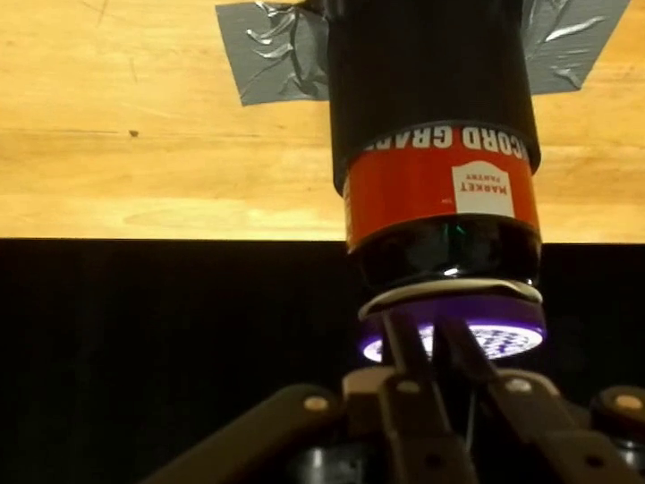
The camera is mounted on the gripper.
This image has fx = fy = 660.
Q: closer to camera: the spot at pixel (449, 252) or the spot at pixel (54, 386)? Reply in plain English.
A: Between the spot at pixel (449, 252) and the spot at pixel (54, 386), the one that comes first in depth is the spot at pixel (449, 252).
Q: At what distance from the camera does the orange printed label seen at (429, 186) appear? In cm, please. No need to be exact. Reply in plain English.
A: From the lens, the orange printed label seen at (429, 186) is about 22 centimetres away.
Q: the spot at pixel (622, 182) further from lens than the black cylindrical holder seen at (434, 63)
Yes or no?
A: yes
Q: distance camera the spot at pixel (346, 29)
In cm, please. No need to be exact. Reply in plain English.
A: The spot at pixel (346, 29) is at a depth of 25 centimetres.
